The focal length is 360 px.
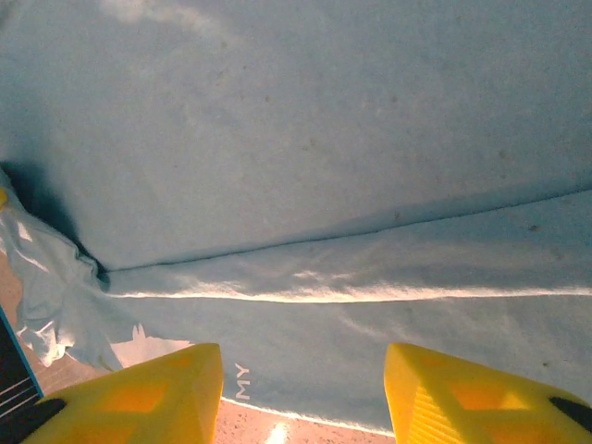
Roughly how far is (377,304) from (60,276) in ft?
1.12

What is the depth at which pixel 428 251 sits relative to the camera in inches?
5.87

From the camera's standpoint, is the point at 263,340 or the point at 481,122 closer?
the point at 481,122

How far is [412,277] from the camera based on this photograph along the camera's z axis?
0.515 ft

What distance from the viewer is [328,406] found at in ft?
0.70

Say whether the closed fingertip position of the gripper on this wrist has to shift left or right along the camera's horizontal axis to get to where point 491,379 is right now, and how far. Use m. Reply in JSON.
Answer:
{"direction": "right", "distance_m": 0.036}

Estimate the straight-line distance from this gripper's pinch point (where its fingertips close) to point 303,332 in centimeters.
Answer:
11.5

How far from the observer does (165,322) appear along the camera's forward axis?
29.2 cm

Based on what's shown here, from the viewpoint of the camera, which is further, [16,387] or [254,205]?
[16,387]

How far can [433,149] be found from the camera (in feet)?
0.45

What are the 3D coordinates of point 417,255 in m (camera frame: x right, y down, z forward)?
(0.051, 0.013, 0.153)

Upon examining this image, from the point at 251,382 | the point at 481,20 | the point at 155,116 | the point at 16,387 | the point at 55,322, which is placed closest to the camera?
the point at 481,20

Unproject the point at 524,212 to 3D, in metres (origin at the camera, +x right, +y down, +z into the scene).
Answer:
(0.079, -0.005, 0.125)

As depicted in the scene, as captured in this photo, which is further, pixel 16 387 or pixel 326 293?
pixel 16 387

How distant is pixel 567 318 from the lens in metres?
0.13

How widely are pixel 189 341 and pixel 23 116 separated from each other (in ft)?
0.83

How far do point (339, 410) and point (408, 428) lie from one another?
0.15m

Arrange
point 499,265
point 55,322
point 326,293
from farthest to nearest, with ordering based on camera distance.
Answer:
point 55,322, point 326,293, point 499,265

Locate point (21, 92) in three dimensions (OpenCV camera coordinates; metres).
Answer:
(-0.239, -0.115, 0.311)

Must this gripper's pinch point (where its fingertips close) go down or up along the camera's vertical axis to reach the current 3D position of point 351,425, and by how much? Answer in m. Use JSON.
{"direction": "down", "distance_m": 0.079}

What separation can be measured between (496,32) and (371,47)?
42 millimetres

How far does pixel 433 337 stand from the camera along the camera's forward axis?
0.526 feet

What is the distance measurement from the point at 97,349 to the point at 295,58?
14.90 inches

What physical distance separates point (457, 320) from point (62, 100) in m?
0.31

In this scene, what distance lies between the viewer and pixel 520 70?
114mm

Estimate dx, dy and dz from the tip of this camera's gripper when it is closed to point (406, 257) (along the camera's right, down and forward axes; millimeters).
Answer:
(46, -21, 63)

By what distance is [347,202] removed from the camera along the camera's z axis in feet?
0.54
